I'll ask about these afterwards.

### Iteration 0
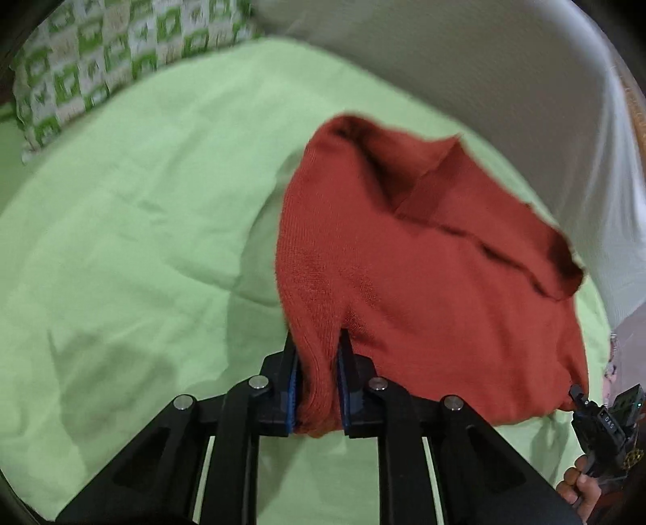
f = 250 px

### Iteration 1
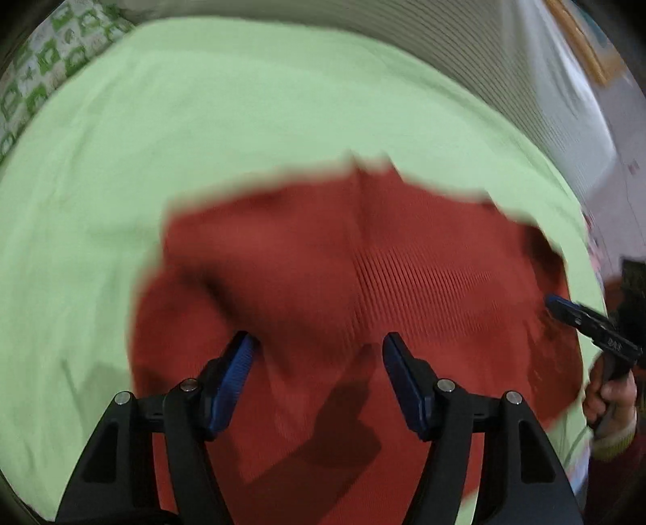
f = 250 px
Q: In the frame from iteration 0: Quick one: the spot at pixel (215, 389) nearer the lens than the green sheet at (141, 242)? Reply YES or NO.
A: YES
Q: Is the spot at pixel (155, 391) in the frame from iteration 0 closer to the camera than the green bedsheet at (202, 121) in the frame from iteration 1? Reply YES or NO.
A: YES
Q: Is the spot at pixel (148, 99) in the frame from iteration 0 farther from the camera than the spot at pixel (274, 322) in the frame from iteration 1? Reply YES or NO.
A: YES
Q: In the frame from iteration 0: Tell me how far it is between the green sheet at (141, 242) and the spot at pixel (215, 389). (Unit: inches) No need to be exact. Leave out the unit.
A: 5
